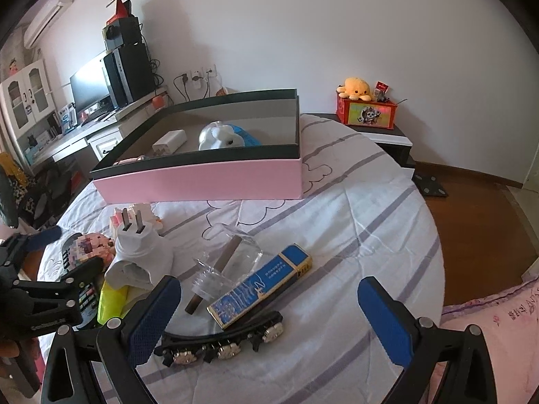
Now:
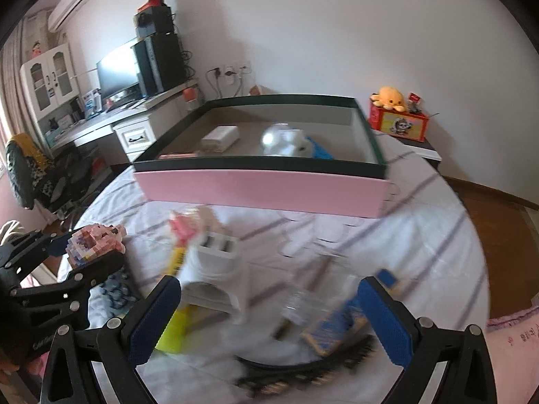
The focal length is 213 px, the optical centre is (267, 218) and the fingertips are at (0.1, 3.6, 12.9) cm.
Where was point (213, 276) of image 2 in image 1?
[130, 255]
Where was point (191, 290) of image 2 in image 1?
[125, 272]
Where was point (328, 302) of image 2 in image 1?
[233, 278]
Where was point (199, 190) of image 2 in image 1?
[145, 190]
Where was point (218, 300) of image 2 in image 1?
[145, 279]
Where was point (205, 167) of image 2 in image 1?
[147, 168]
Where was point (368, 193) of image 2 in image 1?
[285, 174]
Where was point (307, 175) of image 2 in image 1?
[229, 164]
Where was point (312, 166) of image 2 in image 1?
[233, 155]
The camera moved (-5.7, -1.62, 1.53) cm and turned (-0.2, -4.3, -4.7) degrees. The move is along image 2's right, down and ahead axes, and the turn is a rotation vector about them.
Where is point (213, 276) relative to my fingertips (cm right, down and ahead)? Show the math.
Match in image 1: (130, 255)
Lens distortion: too large to triangulate
Depth ≈ 11.9 cm
Right of the camera ≈ -3.2 cm
Down from the camera ≈ 3.4 cm
Offset = (right, down, depth) − fingertips = (-3.2, 3.4, 11.9) − (0.1, 3.6, 12.9) = (-3.3, -0.2, -1.0) cm
If I closed now, would that point be between the fingertips? maybe
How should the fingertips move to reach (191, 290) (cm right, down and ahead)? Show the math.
Match in image 1: (125, 272)
Lens distortion: too large to triangulate
Depth ≈ 12.9 cm
Right of the camera ≈ -5.0 cm
Down from the camera ≈ 4.8 cm
Offset = (right, down, depth) − fingertips = (-5.0, 4.8, 12.9) − (0.1, 3.6, 12.9) = (-5.1, 1.2, 0.0) cm
If I closed now, would that point be between the fingertips? no
